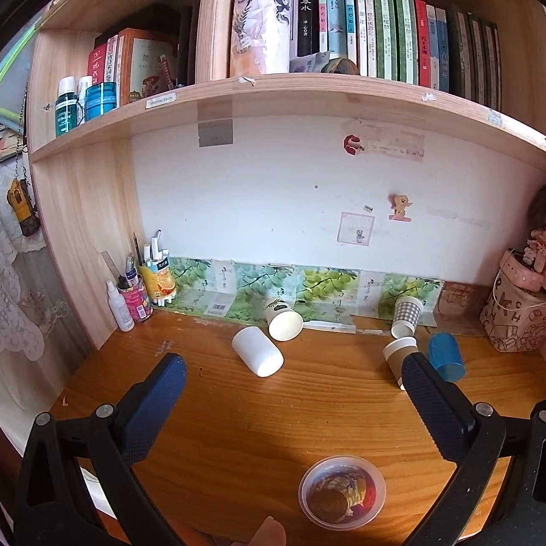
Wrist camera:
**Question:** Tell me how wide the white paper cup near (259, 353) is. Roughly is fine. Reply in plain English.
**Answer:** Width-wise, the white paper cup near (259, 353) comes in at 0.06 meters.

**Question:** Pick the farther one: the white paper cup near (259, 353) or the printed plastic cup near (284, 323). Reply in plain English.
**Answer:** From the camera's viewpoint, the farther of the white paper cup near (259, 353) and the printed plastic cup near (284, 323) is the printed plastic cup.

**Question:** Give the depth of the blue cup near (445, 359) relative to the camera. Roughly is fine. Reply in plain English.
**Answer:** The z-distance from the camera to the blue cup near (445, 359) is 0.41 meters.

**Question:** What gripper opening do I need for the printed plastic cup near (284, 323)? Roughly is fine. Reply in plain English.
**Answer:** A grasp on the printed plastic cup near (284, 323) requires a jaw opening of about 0.07 meters.

